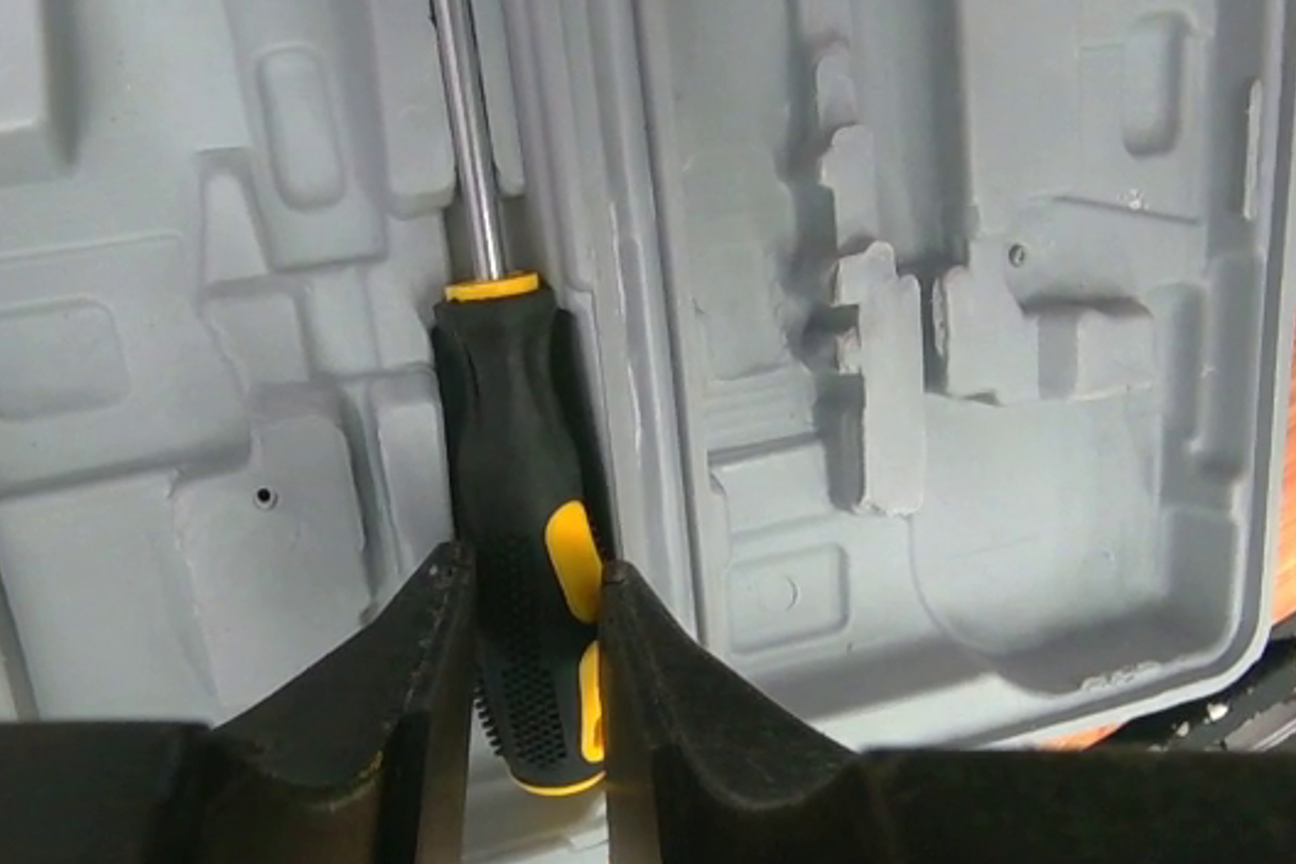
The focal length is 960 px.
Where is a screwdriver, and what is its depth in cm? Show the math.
Location: (519, 506)
Edges: (433, 334), (567, 316)
Apparent size = sqrt((567 - 433)^2 + (334 - 316)^2) = 135 px
True size: about 2.0 cm
Distance from the camera = focal length * true size / apparent size = 960 * 2.0 / 135 = 14.2 cm
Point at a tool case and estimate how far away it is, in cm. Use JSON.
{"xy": [902, 163], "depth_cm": 16.6}
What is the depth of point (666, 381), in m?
0.15
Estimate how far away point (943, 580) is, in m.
0.19
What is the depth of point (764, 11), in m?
0.15
